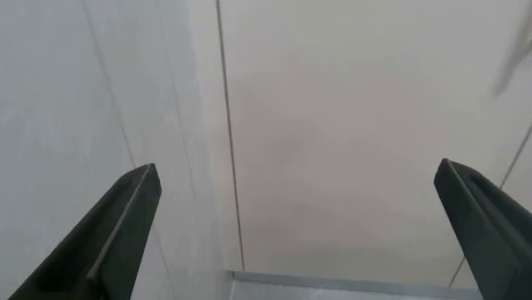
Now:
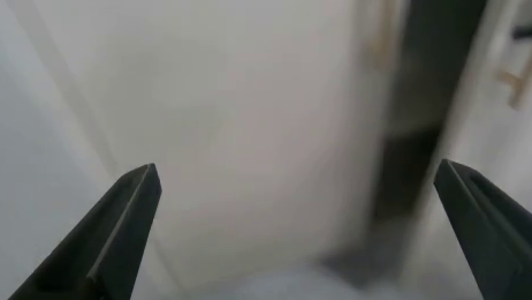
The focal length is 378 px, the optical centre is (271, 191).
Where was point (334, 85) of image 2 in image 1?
[472, 95]
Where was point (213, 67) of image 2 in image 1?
[353, 39]
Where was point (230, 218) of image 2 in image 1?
[314, 215]
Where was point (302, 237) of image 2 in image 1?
[380, 264]
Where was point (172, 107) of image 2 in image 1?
[298, 72]
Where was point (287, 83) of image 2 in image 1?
[422, 77]
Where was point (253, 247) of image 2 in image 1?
[326, 257]
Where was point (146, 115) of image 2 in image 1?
[272, 74]
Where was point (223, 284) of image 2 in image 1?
[283, 285]
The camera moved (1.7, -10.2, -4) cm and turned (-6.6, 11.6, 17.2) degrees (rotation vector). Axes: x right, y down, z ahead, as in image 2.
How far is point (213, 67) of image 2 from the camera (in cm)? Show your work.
Same point in image 1: (353, 39)
Lens distortion: small
Corrected for the turn = (353, 39) rotated by (6.6, -11.6, -17.2) degrees = (222, -19)
Parallax in y = -19 - 67 = -86 px
Pixels from centre = -19 - 191 = -210 px
Depth = (focal length * move down - pixels from centre * move ahead) / parallax = (378 * (-10.2) - (-210) * (-4)) / (-86) = (-3855.6 - 840) / (-86) = -4695.6 / (-86) = 54.6 cm
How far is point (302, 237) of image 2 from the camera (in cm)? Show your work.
Same point in image 1: (380, 264)
Lens distortion: small
Corrected for the turn = (380, 264) rotated by (6.6, -11.6, -17.2) degrees = (310, 196)
Parallax in y = 196 - 237 = -41 px
Pixels from centre = 196 - 191 = 5 px
Depth = (focal length * move down - pixels from centre * move ahead) / parallax = (378 * (-10.2) - 5 * (-4)) / (-41) = (-3855.6 - (-20)) / (-41) = -3835.6 / (-41) = 93.6 cm
